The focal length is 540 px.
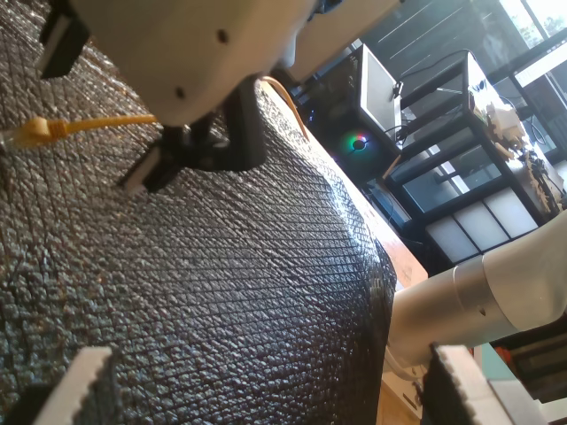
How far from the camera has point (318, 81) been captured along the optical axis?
2.200 m

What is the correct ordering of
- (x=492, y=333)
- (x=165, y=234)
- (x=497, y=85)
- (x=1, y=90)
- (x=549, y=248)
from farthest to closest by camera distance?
(x=497, y=85) → (x=492, y=333) → (x=549, y=248) → (x=165, y=234) → (x=1, y=90)

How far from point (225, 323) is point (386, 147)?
144.3 centimetres

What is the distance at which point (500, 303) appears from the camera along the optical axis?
1.909 feet

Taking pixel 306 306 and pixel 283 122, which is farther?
pixel 283 122

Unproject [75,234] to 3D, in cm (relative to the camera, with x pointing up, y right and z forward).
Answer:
(-1.1, -12.4, 32.4)

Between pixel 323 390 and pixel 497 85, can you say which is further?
pixel 497 85

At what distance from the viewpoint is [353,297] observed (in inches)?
20.42

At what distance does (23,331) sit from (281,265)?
0.227 metres

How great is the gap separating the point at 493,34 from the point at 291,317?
2.657 metres

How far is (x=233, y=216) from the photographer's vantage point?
17.33 inches

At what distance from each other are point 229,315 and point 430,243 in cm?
240.7

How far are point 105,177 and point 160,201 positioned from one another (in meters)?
0.043

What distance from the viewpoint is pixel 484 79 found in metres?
2.056

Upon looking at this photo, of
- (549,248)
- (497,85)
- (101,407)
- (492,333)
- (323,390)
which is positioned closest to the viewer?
(101,407)

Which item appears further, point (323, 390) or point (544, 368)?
point (544, 368)

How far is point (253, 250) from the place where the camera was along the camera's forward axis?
44.0 cm

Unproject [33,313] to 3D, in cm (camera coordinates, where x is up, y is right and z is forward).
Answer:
(-5.0, -12.8, 27.9)

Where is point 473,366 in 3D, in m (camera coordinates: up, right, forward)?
(-0.032, 0.040, 0.116)

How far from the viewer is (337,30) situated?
7.398 feet

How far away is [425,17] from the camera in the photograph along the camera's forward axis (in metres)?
2.816

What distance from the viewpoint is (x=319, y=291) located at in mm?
483

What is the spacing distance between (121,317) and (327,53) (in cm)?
216.2
